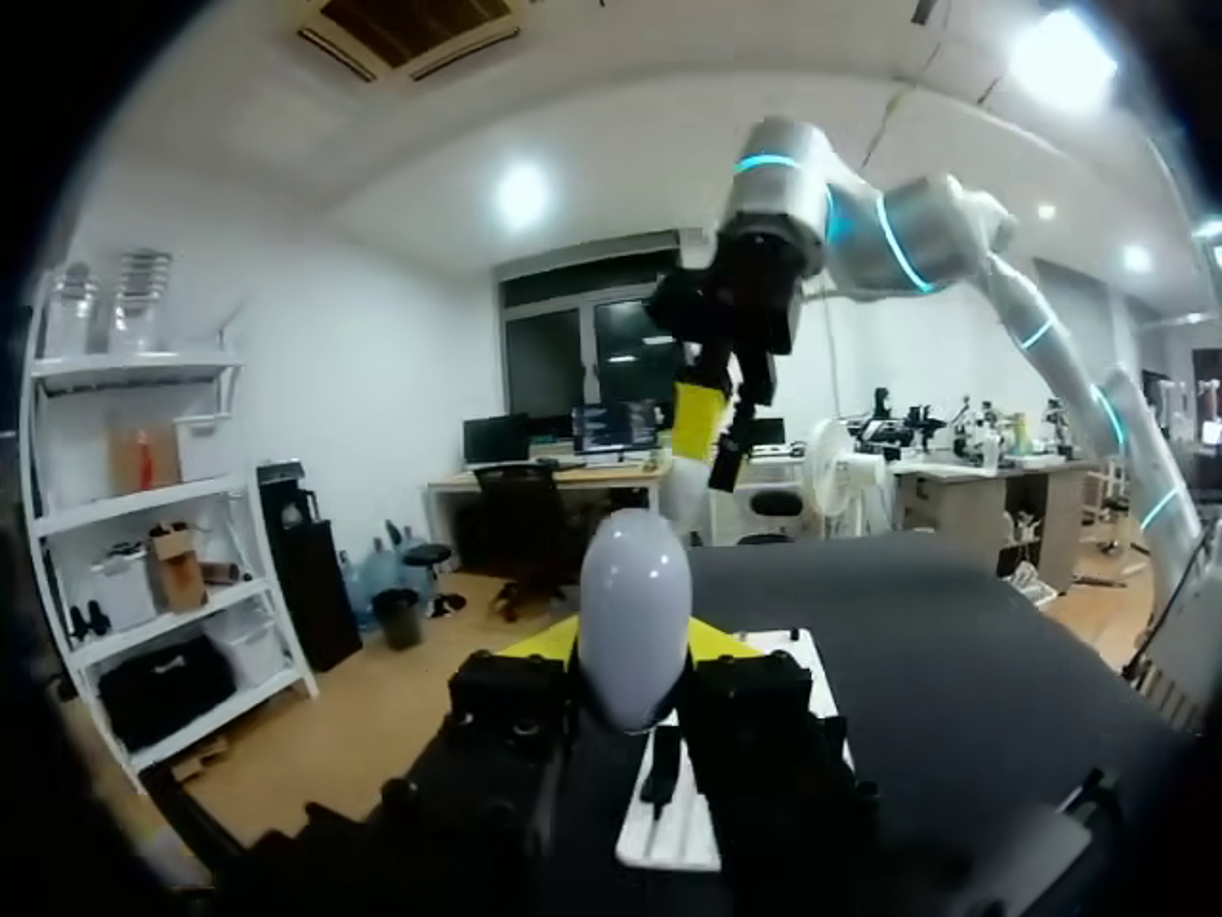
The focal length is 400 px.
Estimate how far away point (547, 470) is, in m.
1.983
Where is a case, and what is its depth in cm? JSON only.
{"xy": [634, 608], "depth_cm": 8.0}
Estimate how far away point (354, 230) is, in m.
1.831
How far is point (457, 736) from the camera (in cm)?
6.1
